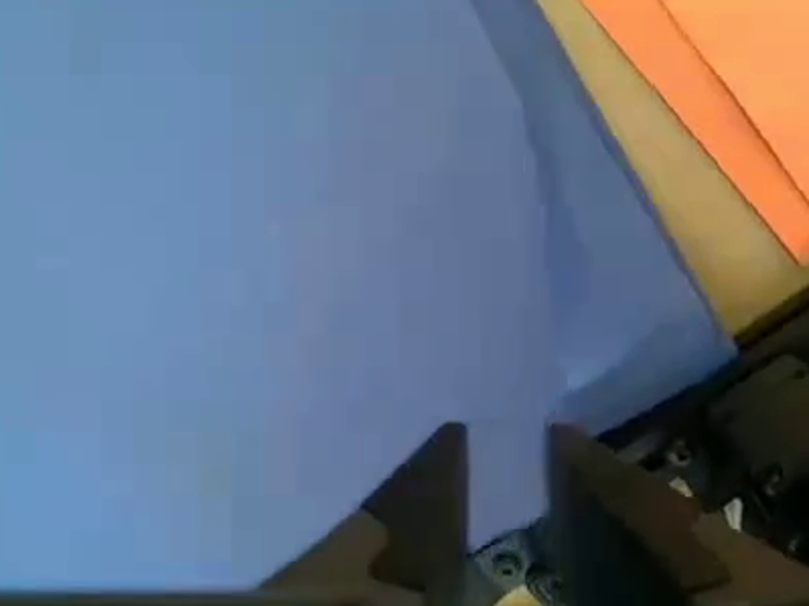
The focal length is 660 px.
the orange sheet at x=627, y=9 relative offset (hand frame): Right 3 centimetres, up 8 centimetres and forward 10 centimetres.
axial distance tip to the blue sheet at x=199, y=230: 10 centimetres.
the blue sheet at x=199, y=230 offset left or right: Left 9 centimetres.
